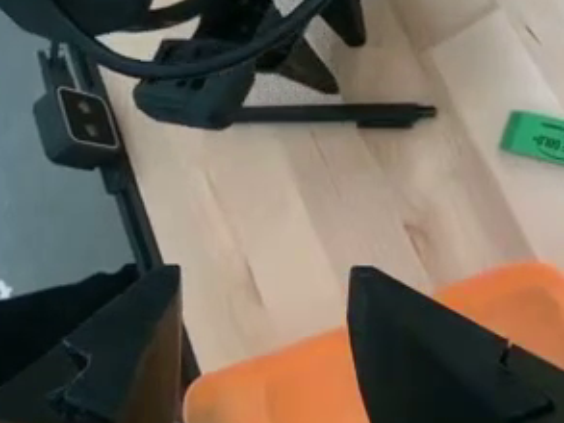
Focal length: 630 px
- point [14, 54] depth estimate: 1.731 meters
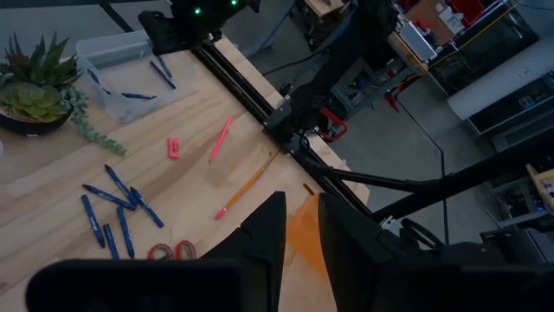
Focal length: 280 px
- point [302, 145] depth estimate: 0.803 meters
